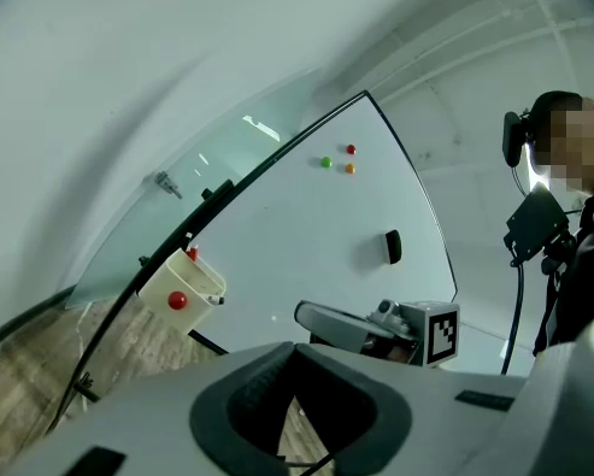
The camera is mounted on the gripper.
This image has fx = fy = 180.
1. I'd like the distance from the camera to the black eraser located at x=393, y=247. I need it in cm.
53 cm
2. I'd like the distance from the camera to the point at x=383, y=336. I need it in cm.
16 cm
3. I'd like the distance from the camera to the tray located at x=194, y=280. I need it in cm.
31 cm
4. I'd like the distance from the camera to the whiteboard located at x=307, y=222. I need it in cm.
46 cm
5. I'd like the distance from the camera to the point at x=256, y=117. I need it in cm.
114 cm
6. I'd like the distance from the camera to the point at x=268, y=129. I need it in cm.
128 cm
